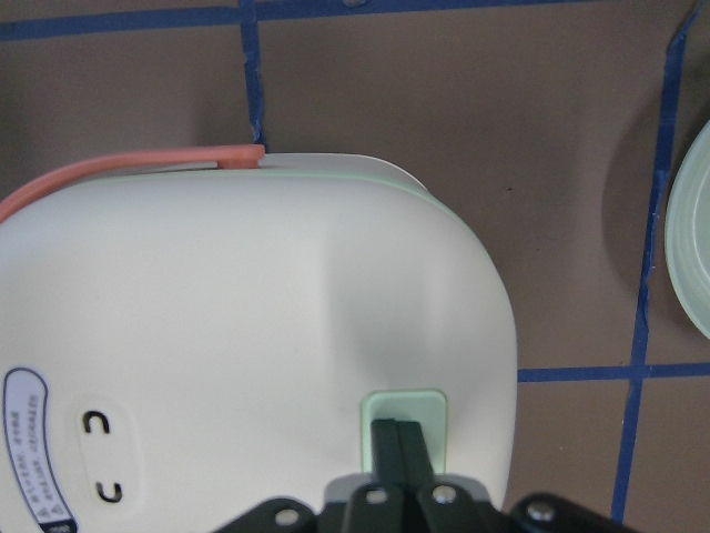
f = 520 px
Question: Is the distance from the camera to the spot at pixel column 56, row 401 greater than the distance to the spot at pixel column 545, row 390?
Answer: No.

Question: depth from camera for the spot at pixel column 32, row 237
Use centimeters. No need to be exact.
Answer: About 15cm.

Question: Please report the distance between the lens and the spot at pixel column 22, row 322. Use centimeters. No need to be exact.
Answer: About 16cm.

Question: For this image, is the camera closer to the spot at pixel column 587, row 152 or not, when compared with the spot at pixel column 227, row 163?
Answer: No.

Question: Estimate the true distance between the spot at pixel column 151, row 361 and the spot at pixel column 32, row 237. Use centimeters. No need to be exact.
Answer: About 5cm.

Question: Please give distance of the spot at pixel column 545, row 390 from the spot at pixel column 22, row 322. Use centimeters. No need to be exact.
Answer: About 31cm.

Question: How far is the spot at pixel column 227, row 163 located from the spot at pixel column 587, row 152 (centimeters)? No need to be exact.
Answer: About 23cm.

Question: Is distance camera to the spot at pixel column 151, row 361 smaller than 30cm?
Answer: Yes.

